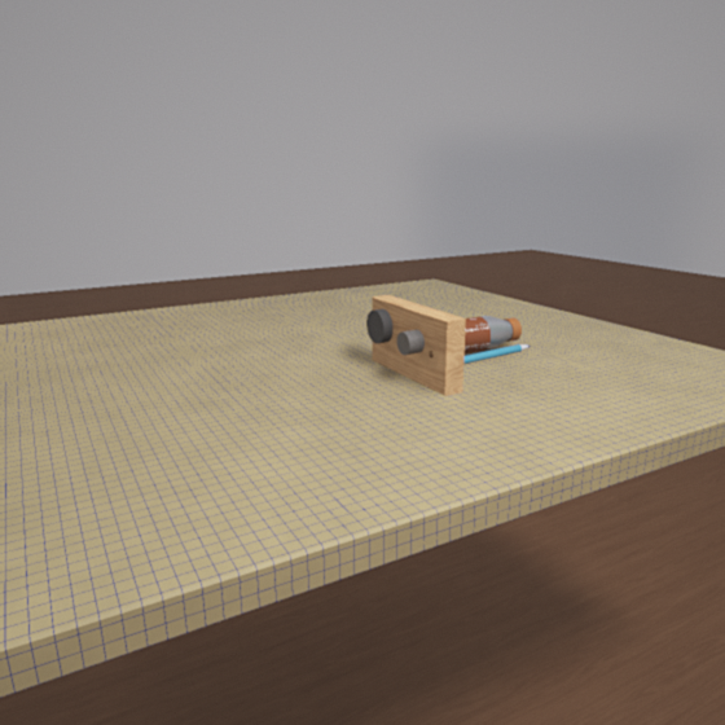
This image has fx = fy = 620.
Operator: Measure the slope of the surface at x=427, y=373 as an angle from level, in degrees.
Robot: Roughly 90 degrees
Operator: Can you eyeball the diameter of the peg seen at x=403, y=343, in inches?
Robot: Roughly 1 inch
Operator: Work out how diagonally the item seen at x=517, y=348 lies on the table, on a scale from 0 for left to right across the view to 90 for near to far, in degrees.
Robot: Roughly 33 degrees
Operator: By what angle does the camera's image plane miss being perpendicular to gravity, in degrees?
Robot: Roughly 73 degrees
